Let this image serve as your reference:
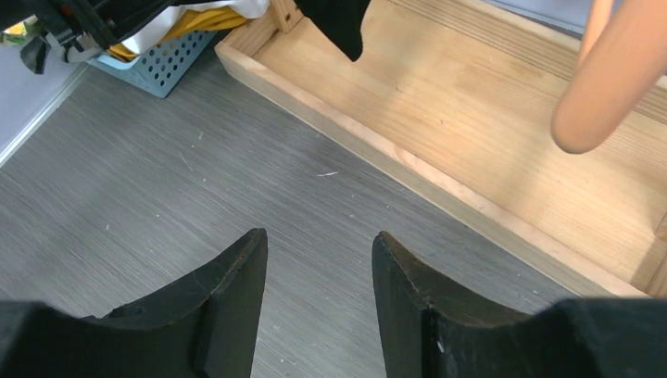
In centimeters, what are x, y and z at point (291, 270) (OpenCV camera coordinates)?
(-4.7, 9.1, 44.8)

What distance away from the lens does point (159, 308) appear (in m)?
0.074

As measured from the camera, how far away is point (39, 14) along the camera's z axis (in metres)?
0.214

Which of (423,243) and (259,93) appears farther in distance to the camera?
(259,93)

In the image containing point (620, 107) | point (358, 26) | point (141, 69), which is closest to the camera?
point (620, 107)

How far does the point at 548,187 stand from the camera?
0.440 m

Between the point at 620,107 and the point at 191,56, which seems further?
the point at 191,56

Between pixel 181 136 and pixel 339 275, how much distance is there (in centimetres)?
29.1

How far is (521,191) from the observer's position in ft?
1.453

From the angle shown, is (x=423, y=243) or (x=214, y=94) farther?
(x=214, y=94)

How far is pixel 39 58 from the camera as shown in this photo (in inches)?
21.59

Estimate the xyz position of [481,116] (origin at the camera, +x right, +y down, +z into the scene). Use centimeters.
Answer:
(17.7, -8.7, 48.4)

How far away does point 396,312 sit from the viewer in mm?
99

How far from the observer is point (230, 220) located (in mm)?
483

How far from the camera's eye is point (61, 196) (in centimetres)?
53.3

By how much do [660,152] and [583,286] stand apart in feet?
0.622

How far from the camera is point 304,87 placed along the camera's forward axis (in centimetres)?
53.7

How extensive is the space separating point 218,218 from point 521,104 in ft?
1.282

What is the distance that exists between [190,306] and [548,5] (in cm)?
62.3

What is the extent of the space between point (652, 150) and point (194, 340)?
0.530m

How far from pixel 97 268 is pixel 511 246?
1.572 ft

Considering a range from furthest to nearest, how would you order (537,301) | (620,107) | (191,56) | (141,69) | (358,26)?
(191,56) > (141,69) > (537,301) > (358,26) > (620,107)

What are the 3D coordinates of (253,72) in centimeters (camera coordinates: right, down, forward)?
(-10.0, -14.6, 50.0)
